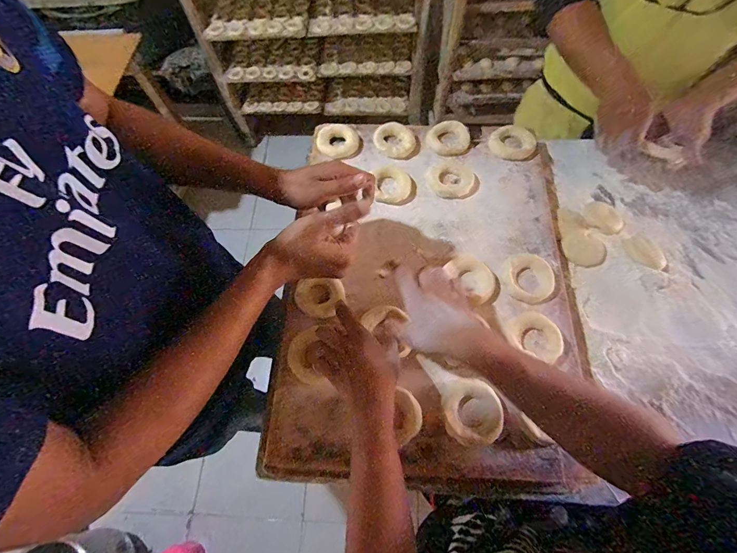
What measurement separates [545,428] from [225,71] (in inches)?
70.24

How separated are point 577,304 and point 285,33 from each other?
1.440 m

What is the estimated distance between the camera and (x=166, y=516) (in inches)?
47.59

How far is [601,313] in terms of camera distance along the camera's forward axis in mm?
554

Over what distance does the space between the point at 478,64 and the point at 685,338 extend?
130.1 cm

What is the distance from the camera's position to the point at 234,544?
4.030 ft

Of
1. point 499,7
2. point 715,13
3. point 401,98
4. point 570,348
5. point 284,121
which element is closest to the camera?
point 570,348

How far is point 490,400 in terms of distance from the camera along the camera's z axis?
18.65 inches

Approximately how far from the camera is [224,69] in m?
1.550

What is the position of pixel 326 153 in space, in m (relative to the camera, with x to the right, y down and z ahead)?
(-0.077, -0.226, 0.645)

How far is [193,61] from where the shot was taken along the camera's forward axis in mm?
1613

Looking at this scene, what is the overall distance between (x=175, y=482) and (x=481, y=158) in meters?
1.447

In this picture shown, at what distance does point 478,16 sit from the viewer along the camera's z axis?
4.146ft

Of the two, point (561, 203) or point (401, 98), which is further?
point (401, 98)

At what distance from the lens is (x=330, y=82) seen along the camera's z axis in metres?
1.674

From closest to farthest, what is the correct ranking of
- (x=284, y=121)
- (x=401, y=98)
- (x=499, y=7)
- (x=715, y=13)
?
(x=715, y=13) → (x=499, y=7) → (x=401, y=98) → (x=284, y=121)

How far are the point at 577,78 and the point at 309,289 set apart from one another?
26.65 inches

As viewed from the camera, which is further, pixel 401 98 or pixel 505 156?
pixel 401 98

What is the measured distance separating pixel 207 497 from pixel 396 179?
1.335 meters

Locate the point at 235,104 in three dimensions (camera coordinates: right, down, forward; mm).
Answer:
(-645, -836, 1701)

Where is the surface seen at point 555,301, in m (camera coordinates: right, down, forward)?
(0.283, 0.037, 0.530)

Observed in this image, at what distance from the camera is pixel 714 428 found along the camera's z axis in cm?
49.1

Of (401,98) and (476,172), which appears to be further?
(401,98)
